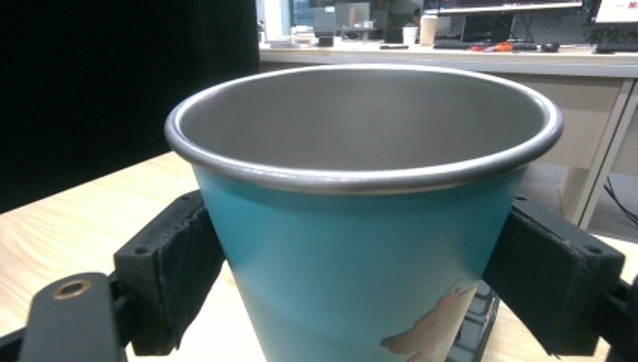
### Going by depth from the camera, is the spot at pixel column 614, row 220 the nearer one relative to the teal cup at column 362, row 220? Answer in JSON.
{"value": false}

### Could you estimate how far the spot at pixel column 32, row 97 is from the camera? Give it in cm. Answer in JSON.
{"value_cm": 86.2}

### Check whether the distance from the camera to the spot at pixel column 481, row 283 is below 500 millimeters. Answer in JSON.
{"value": true}

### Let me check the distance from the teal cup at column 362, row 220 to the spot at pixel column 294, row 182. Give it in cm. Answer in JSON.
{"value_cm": 1.2}

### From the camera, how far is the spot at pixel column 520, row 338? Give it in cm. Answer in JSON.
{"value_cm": 26.4}

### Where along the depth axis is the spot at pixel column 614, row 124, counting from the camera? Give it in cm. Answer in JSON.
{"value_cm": 119.9}

